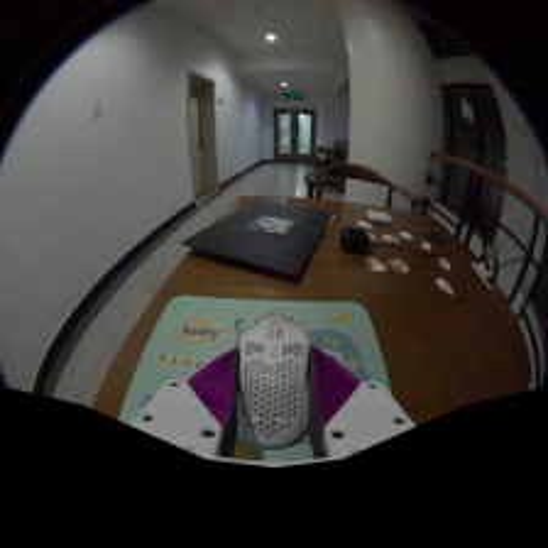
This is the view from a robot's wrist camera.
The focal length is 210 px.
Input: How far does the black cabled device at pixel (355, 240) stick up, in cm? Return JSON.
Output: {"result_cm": 3.4}
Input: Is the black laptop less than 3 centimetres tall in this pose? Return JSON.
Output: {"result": true}
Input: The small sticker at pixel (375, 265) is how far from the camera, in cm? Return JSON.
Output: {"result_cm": 34.8}
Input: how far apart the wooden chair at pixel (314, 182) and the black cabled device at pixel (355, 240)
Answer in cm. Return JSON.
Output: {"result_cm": 66.6}
